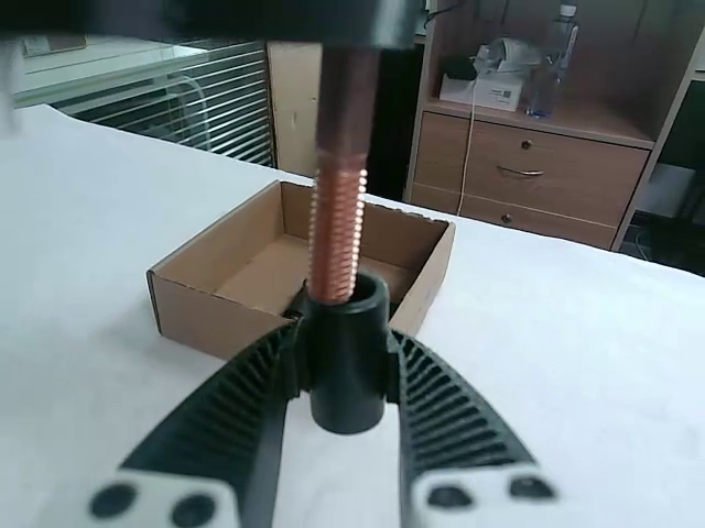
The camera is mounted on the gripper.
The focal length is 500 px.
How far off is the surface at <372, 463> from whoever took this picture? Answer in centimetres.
Roughly 25.8 cm from the viewpoint.

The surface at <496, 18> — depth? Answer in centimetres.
Around 165.0 cm.

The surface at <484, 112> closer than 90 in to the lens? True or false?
true

